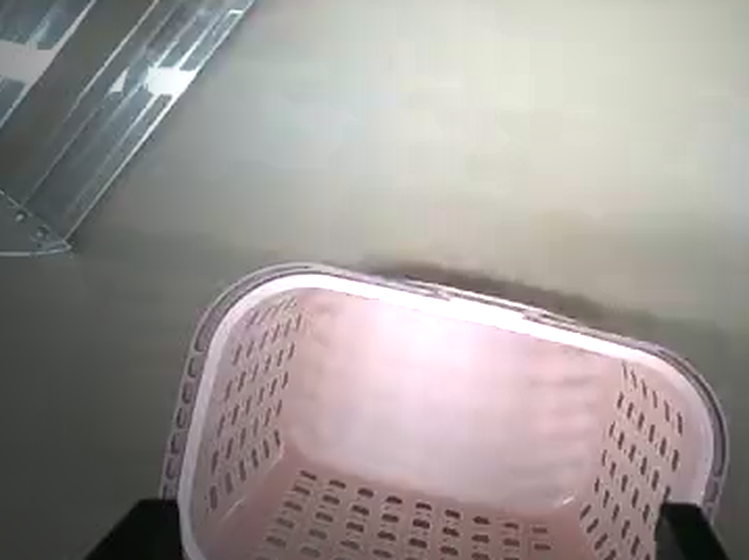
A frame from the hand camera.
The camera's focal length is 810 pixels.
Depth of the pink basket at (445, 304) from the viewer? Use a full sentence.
From where the picture was taken, the pink basket at (445, 304) is about 0.441 m away.
